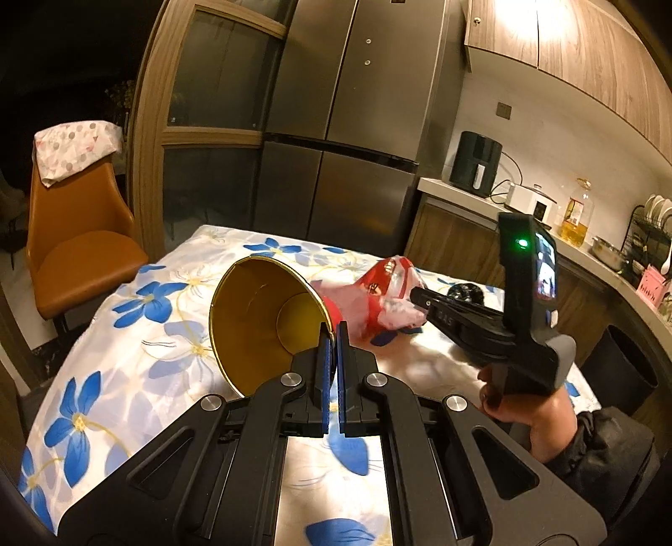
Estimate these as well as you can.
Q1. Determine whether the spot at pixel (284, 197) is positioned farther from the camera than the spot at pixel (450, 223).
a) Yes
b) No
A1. a)

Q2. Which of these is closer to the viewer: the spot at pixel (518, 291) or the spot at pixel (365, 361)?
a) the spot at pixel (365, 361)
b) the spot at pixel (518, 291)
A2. a)

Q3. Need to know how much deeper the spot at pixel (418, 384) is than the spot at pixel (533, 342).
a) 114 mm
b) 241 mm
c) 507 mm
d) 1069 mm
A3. a)

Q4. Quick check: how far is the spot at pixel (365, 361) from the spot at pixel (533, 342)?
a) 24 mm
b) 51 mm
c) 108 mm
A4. c)

